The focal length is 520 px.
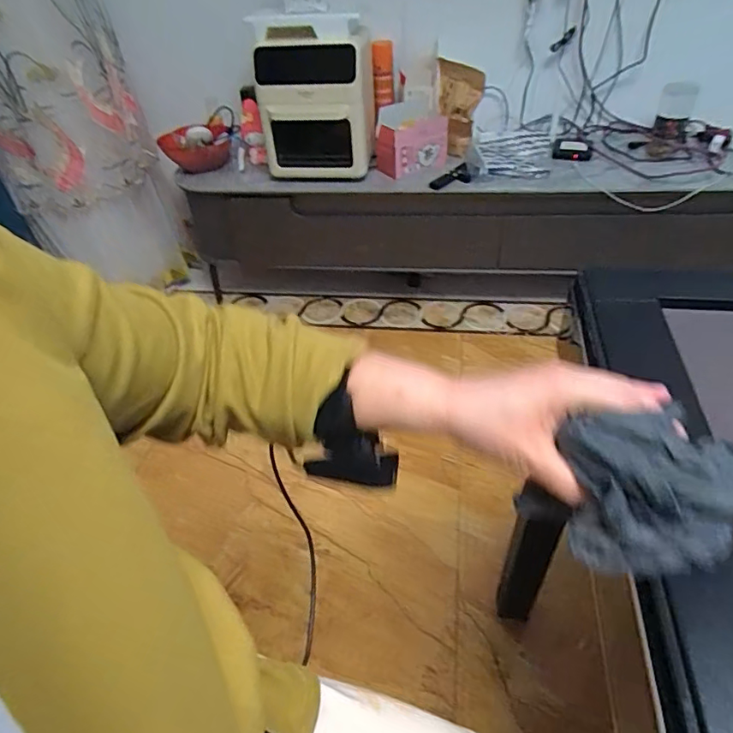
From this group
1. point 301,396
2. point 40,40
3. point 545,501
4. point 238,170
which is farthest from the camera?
point 238,170

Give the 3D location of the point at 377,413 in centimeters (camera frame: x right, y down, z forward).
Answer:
(0.7, 3.3, 36.6)

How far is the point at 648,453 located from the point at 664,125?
1.734 meters

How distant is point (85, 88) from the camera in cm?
144.5

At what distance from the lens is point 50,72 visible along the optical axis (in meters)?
1.391

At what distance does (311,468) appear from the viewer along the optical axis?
1.355ft

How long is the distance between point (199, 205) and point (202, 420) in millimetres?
1514

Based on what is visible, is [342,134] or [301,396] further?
[342,134]

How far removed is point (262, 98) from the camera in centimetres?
140.1

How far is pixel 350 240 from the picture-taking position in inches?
61.82

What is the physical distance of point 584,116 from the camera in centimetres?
163.0

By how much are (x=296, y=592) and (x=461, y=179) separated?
113.9cm

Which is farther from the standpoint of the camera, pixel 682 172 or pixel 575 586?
pixel 682 172

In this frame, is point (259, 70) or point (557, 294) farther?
point (557, 294)

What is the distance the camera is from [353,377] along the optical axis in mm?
361

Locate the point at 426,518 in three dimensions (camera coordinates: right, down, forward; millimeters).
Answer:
(134, 338, 1163)

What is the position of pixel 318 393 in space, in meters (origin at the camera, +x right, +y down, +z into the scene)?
(-0.034, 0.019, 0.363)

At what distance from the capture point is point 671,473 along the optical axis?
28.6cm

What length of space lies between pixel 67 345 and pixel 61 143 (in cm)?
156.7

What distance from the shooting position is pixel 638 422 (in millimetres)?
304

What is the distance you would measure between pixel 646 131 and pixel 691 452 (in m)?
1.718

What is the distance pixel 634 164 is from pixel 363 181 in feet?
2.579

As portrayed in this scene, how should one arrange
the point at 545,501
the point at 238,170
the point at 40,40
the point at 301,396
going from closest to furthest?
the point at 301,396, the point at 545,501, the point at 40,40, the point at 238,170
